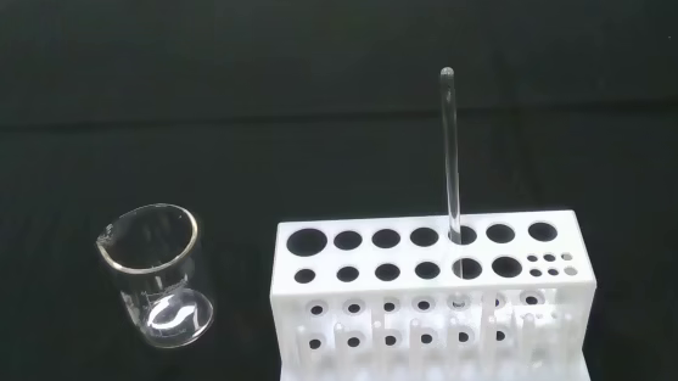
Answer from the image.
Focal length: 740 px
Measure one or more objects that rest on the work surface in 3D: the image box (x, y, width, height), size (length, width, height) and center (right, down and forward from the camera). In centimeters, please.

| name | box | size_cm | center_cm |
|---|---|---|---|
| glass beaker | [96, 203, 118, 145] | [7.1, 6.6, 9.8] | [-13.6, 6.8, 59.7] |

